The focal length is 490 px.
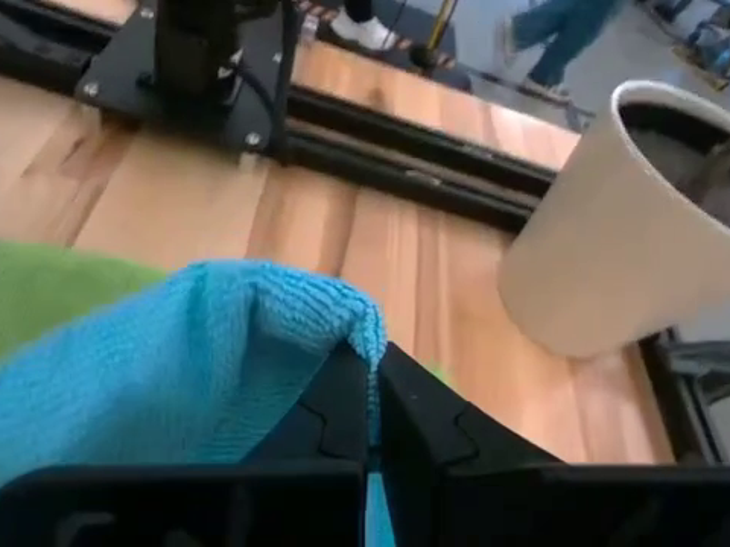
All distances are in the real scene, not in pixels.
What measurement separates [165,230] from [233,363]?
0.676 feet

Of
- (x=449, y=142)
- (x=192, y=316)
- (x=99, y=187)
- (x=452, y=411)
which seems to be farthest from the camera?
(x=449, y=142)

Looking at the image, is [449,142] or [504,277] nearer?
[504,277]

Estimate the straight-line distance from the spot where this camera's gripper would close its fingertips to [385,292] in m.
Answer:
0.22

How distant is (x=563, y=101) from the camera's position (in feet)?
8.07

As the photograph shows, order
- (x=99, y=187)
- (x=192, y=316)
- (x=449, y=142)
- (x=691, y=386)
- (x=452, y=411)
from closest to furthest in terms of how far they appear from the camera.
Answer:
(x=452, y=411) < (x=192, y=316) < (x=99, y=187) < (x=691, y=386) < (x=449, y=142)

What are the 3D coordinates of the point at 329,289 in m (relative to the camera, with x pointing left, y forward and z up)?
(0.008, 0.107, -0.003)

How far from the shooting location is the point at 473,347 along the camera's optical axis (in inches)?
12.85

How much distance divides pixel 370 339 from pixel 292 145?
28.0 centimetres

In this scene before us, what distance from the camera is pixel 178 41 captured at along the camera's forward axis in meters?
0.30

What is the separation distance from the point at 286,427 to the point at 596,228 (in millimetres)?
253

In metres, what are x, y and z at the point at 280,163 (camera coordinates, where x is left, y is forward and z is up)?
(0.063, 0.361, 0.081)

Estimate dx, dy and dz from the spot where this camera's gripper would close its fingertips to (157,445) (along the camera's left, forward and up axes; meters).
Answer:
(0.054, 0.008, -0.023)

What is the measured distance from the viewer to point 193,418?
119 mm

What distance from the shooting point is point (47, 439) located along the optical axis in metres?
0.10

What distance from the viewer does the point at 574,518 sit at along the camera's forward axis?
0.125 feet

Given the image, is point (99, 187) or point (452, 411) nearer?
point (452, 411)

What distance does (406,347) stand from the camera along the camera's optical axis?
1.006 feet

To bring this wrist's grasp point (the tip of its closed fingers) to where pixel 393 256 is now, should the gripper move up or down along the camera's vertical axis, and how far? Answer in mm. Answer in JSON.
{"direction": "up", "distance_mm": 31}

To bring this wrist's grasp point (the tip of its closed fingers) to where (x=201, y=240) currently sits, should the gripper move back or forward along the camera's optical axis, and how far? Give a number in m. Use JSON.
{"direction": "forward", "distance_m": 0.189}

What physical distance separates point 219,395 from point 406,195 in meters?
0.29

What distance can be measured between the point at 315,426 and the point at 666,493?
0.137 feet

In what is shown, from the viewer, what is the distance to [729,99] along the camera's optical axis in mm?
3086

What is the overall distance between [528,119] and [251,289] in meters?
0.48

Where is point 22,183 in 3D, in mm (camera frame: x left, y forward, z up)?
(206, 280, 54)

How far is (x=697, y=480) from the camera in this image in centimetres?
3.8

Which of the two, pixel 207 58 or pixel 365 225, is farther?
pixel 365 225
